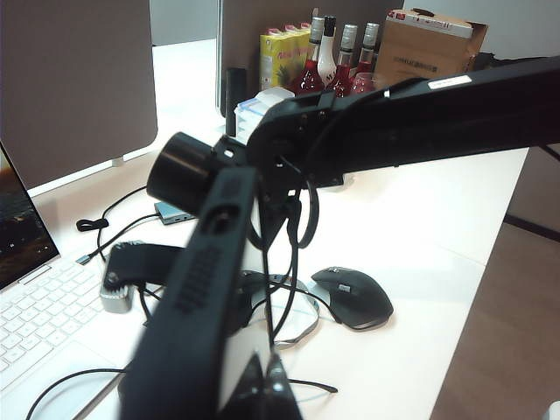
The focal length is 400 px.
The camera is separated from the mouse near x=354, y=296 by 53.6 centimeters.
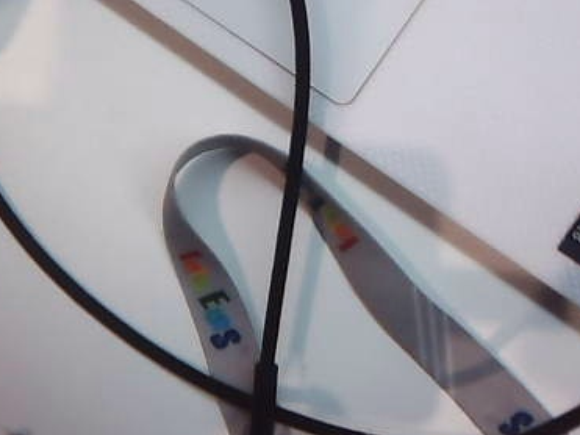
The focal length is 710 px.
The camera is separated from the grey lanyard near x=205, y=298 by 18.0 centimeters.
